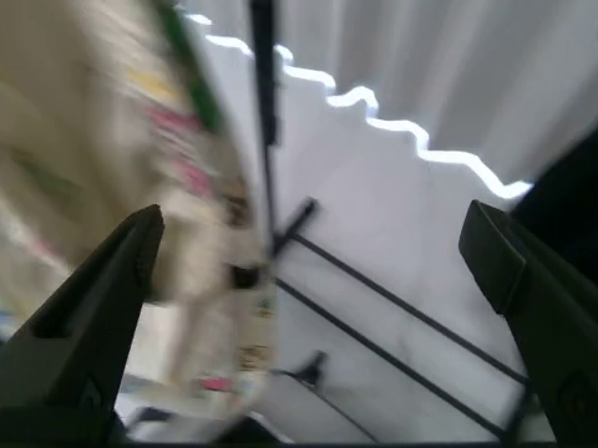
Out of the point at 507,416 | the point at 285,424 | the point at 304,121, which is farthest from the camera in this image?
the point at 304,121

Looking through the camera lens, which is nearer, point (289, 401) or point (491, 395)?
point (289, 401)

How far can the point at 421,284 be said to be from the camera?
1.093 metres

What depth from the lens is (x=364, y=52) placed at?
106.7cm

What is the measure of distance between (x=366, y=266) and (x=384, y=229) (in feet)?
0.419

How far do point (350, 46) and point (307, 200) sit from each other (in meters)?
0.442

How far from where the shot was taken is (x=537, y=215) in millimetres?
582

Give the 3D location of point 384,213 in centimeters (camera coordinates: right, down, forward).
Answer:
(24.6, -3.1, 118.9)

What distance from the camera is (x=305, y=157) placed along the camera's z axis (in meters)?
1.283

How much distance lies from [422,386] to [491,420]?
0.540 feet

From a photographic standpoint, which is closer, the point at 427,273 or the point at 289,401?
the point at 289,401

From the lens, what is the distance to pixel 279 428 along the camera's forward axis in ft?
2.325

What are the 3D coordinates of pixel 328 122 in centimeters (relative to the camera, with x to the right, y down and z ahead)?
(9.2, -33.3, 132.4)

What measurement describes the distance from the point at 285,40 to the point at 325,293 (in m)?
0.761

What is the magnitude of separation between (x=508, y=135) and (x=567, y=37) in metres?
0.256

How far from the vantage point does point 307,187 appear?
123.8 centimetres

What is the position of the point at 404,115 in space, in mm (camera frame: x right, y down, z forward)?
(290, -304, 1133)

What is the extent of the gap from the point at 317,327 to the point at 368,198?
0.417 meters

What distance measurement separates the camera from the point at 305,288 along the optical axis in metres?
1.085

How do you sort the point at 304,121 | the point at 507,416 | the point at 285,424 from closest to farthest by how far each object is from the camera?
the point at 285,424 → the point at 507,416 → the point at 304,121

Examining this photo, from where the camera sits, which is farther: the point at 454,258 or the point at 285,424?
the point at 454,258

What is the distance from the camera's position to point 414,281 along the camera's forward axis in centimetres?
109.5

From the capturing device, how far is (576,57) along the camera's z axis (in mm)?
769
